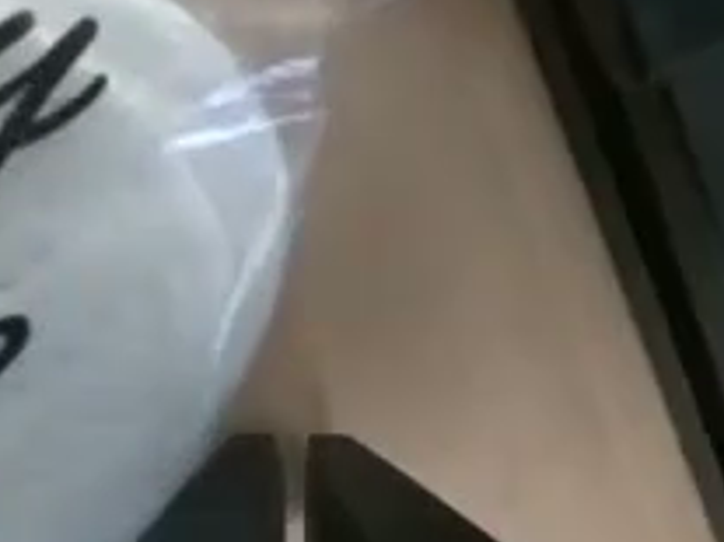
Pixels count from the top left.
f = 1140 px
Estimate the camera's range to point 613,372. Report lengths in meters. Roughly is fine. The camera is 0.11 m from point 613,372.
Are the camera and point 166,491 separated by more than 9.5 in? No
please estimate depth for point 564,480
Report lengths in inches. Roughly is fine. Somewhere near 5 in.
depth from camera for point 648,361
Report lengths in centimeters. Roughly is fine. About 11 cm from the camera.
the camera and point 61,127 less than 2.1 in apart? No
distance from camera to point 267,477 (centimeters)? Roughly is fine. Estimated at 10 cm.
